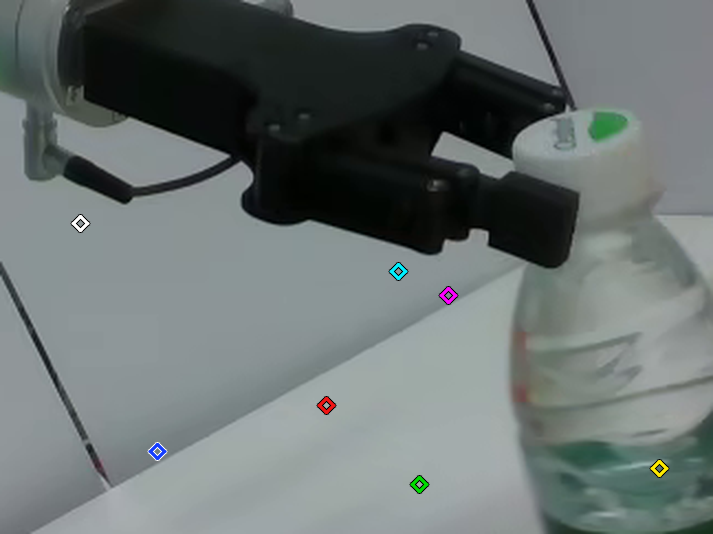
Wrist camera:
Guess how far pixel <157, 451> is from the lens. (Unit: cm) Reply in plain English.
Pixel <157, 451> is at a depth of 87.5 centimetres.
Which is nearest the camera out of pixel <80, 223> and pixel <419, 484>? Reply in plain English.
Between pixel <80, 223> and pixel <419, 484>, the one more in the foreground is pixel <419, 484>.
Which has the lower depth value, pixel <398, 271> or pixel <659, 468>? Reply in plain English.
Comparing pixel <398, 271> with pixel <659, 468>, the nearer to the camera is pixel <659, 468>.
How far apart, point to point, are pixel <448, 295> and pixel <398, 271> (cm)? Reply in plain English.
The estimated distance from pixel <398, 271> to pixel <448, 295> is 4.0 centimetres.
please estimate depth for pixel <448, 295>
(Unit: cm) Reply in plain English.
Measured from the camera, pixel <448, 295> is 92.9 centimetres away.
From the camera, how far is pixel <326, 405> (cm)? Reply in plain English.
From the viewpoint of this photo, pixel <326, 405> is 81.9 centimetres away.
